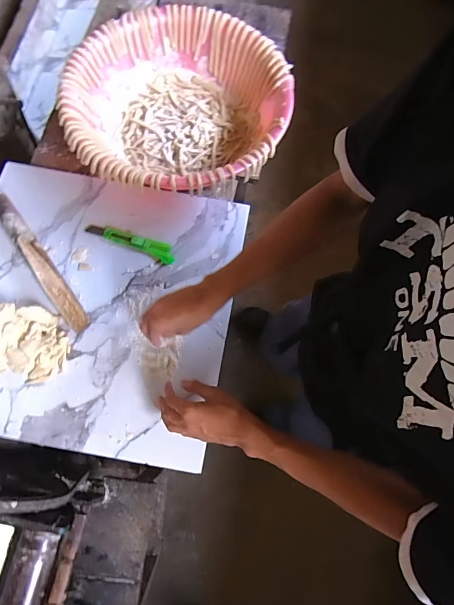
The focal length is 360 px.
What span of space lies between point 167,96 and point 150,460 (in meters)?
0.73

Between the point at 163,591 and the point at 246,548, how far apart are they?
1.050 ft

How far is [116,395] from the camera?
605 mm

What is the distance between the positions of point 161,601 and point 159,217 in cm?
124.0

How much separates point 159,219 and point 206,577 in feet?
4.01

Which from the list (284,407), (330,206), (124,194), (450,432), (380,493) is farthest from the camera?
(284,407)

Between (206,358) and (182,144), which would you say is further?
(182,144)

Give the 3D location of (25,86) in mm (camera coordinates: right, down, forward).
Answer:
(-1020, -1090, 1826)

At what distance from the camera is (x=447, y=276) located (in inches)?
11.76

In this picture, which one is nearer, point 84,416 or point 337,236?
point 337,236

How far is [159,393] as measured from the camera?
61.0cm

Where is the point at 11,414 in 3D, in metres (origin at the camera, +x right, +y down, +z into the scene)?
(-0.348, 0.181, 0.585)

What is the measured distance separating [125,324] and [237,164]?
0.34 metres

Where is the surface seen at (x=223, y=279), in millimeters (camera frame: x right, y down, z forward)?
(-6, -33, 522)

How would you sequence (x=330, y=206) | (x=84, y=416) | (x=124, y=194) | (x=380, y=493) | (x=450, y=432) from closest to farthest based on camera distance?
(x=450, y=432) → (x=380, y=493) → (x=330, y=206) → (x=84, y=416) → (x=124, y=194)

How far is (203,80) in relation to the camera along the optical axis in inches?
32.21

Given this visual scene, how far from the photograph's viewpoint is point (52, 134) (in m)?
0.79

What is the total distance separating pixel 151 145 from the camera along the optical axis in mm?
757

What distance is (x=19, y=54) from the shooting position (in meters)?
1.69

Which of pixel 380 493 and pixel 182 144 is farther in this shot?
pixel 182 144

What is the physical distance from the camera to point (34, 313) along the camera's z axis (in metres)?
0.62

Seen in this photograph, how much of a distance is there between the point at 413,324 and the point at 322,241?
18.8 cm

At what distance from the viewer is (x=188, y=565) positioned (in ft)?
4.01
